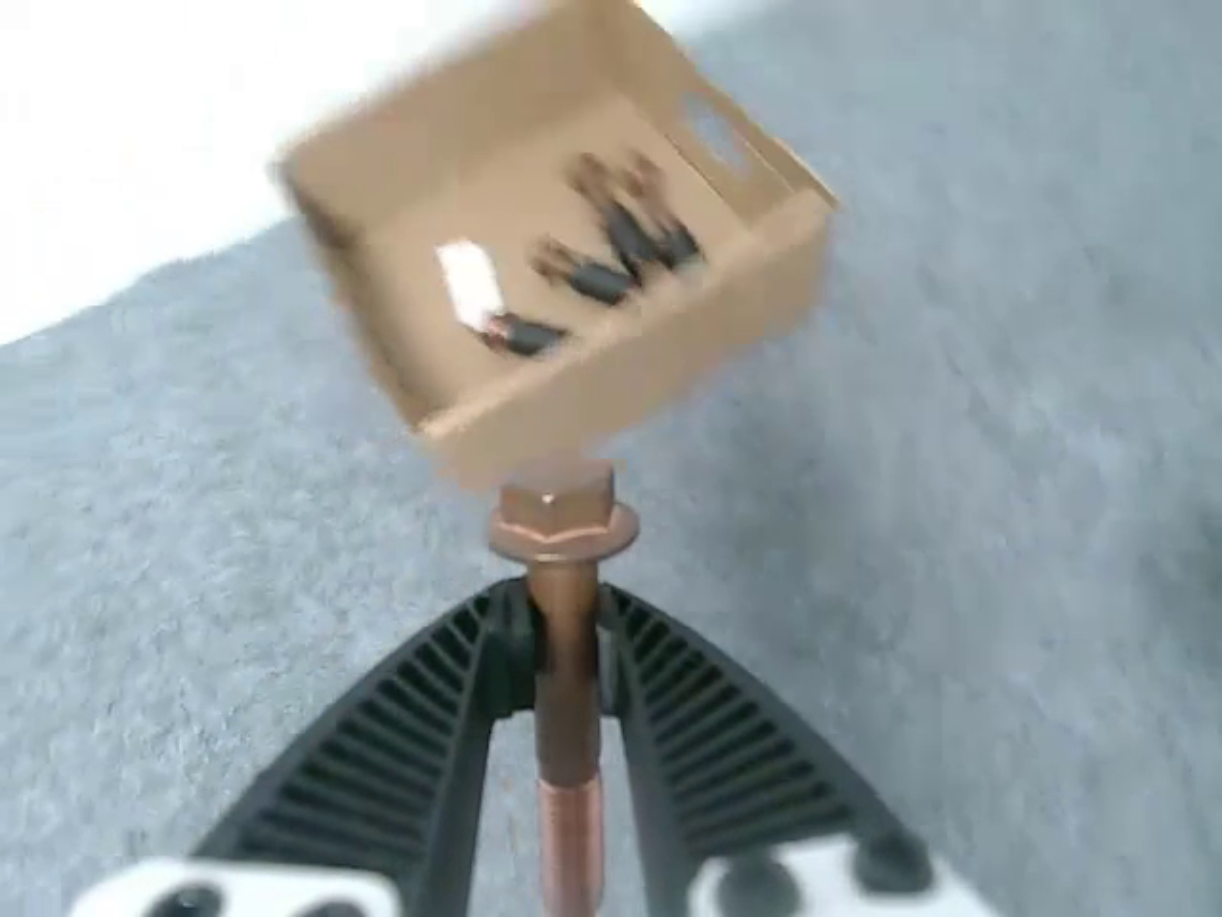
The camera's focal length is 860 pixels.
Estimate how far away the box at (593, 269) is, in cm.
42.0
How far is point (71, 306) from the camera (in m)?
0.467
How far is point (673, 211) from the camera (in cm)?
43.5
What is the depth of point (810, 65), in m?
0.467
